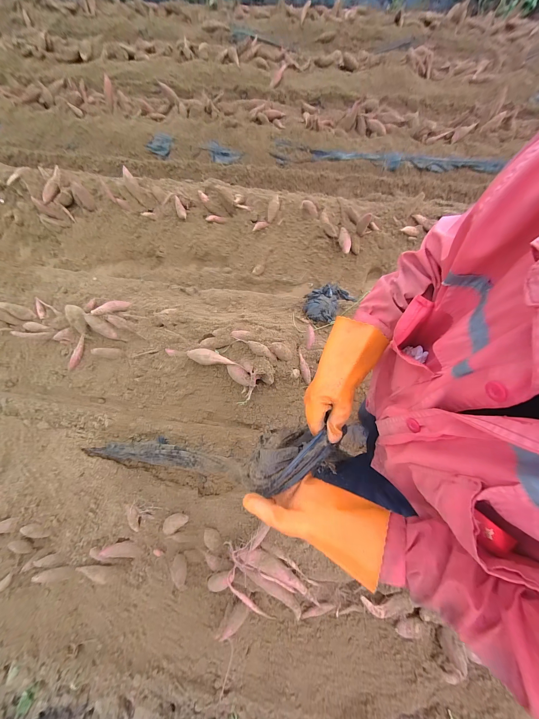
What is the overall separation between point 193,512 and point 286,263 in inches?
55.01

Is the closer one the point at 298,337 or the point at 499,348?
the point at 499,348

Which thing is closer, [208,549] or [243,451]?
[208,549]

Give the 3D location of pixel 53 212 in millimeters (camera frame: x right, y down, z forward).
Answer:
(-1371, -930, 1602)

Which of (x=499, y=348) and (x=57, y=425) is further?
(x=57, y=425)

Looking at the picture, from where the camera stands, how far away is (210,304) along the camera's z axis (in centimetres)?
144.6

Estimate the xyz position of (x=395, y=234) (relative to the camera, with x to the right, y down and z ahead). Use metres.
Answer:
(0.780, -0.775, 1.568)

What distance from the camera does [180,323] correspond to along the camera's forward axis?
4.251 ft

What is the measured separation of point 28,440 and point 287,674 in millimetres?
1427

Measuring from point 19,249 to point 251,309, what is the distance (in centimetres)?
158.5

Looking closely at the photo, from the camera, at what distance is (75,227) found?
5.384 ft

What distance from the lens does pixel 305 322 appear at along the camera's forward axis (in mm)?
1389

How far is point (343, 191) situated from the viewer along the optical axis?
181.4 centimetres

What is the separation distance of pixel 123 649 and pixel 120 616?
145 millimetres

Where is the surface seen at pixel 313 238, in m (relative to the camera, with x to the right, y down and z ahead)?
(0.270, -0.746, 1.563)

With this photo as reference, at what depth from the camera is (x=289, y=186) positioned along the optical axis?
1.875 meters

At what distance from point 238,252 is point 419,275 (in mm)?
1417

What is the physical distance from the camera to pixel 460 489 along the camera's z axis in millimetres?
243

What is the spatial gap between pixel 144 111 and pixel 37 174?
924 mm

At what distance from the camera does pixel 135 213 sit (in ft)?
5.213

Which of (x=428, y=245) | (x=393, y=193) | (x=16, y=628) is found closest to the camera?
(x=428, y=245)

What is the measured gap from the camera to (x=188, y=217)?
5.254 ft

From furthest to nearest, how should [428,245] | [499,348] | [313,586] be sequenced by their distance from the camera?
[313,586] → [428,245] → [499,348]
